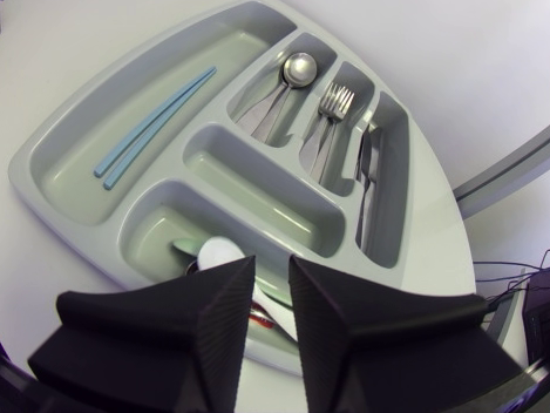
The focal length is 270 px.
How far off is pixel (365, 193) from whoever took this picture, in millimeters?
281 mm

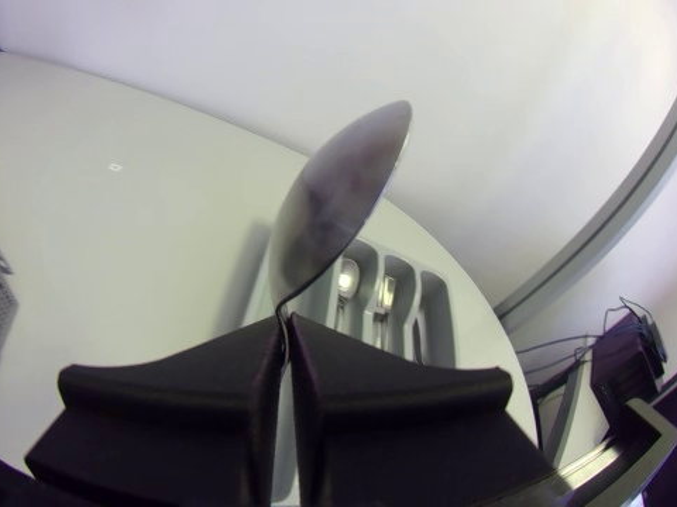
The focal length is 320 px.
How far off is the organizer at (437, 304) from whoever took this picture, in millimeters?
478 mm

